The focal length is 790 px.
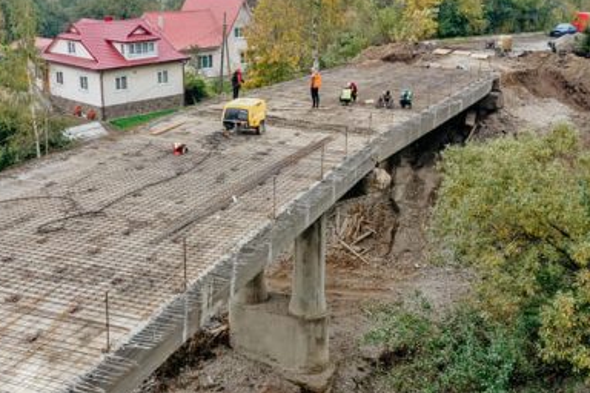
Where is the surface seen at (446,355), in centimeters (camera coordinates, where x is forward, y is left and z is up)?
(1704, -324, -340)

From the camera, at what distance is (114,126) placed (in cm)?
4844

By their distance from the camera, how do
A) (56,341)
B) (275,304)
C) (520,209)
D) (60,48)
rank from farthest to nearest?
(60,48) > (275,304) > (520,209) > (56,341)

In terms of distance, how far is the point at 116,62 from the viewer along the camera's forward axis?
163ft

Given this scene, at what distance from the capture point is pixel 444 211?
711 inches

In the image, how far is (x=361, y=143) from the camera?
25570 mm

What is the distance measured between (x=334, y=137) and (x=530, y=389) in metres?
12.4

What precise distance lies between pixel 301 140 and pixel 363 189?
8.70ft

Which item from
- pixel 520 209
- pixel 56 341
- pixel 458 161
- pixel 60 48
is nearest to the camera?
pixel 56 341

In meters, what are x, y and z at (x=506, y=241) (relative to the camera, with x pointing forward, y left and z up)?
(16.43, -4.36, -0.93)

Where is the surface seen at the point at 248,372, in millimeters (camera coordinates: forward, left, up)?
(25623, 1512, -5665)

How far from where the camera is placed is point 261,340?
26016 millimetres

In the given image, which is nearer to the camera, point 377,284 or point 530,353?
point 530,353

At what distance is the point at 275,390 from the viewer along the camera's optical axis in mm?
24841

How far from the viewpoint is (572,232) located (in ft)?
51.0

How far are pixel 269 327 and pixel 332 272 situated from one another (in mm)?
7506

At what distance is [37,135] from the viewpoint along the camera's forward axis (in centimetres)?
3615

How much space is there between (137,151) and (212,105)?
718 cm

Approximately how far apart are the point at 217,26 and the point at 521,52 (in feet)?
90.5

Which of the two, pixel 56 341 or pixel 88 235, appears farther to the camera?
pixel 88 235

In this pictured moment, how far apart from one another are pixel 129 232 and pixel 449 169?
7733 mm

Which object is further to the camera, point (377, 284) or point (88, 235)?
point (377, 284)

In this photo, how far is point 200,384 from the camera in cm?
2477
